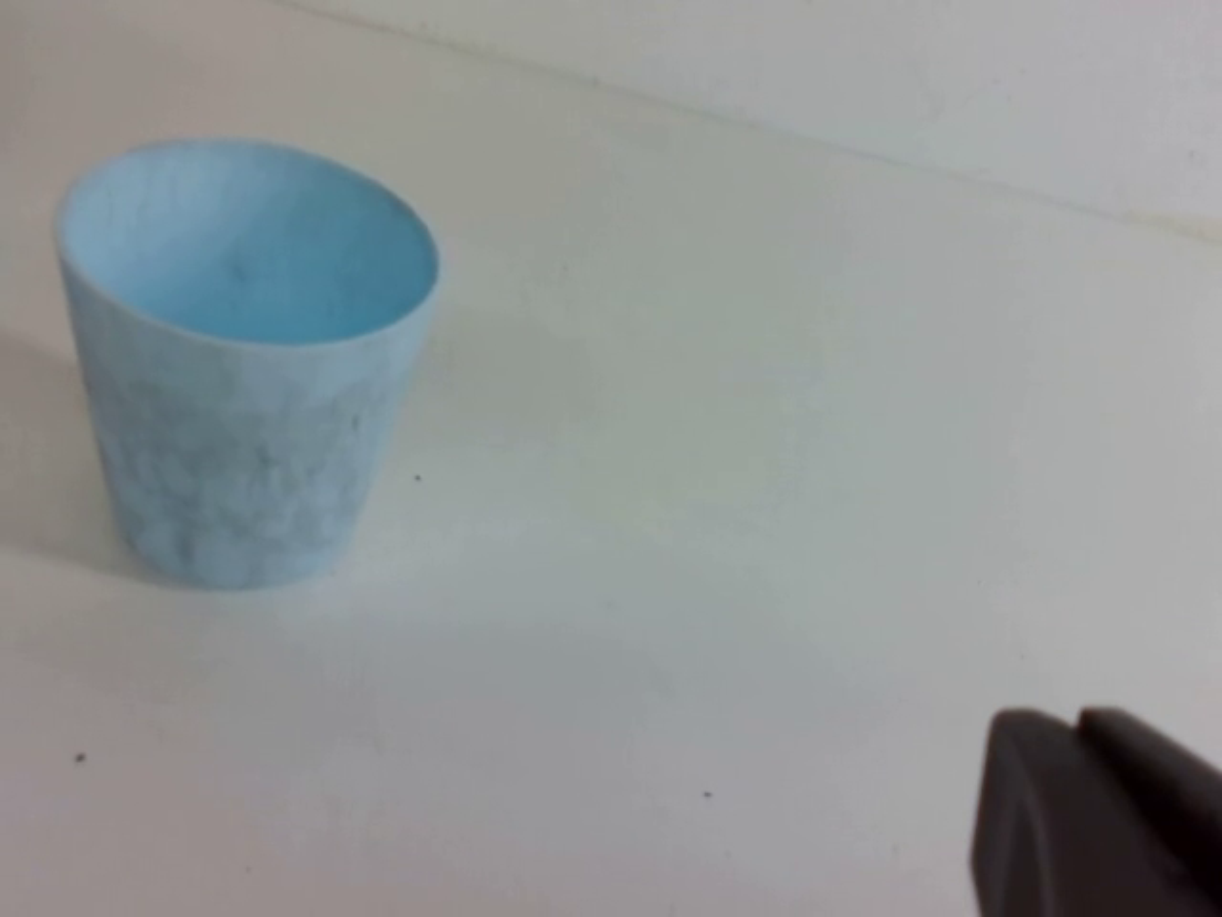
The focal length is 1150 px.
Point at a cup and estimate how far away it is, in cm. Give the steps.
Pixel: (249, 281)
Edge pixels: (226, 140), (307, 574)
Span in the image = sqrt((307 - 226)**2 + (574 - 140)**2) = 441 px
Physical span ~ 10.5 cm
Depth = focal length * physical span / span in the image = 1150 * 10.5 / 441 = 27.4 cm
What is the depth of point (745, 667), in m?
0.314
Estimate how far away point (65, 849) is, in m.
0.227
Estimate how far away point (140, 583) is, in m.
0.276
